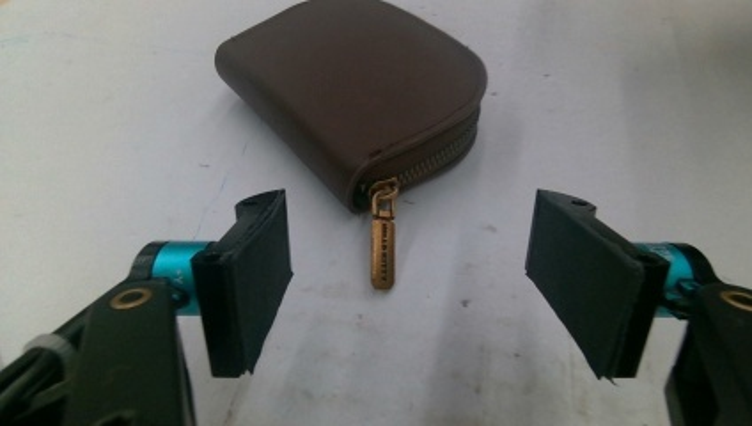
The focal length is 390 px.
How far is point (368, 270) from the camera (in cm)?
13.5
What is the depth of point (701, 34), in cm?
21.7
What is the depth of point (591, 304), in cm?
7.9
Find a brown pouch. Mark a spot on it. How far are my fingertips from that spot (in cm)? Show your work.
Where the fingertips would meet: pixel (408, 238), depth ~ 11.4 cm
Brown pouch: pixel (360, 84), depth ~ 14.4 cm
Forward = object depth - fingertip depth = 14.4 - 11.4 = 3.0 cm
Right of the fingertips ~ -1.5 cm
Down from the fingertips ~ -5.6 cm
Straight-line distance = sqrt(forward**2 + right**2 + down**2) = sqrt(3.0**2 + (-1.5)**2 + (-5.6)**2) = 6.5 cm
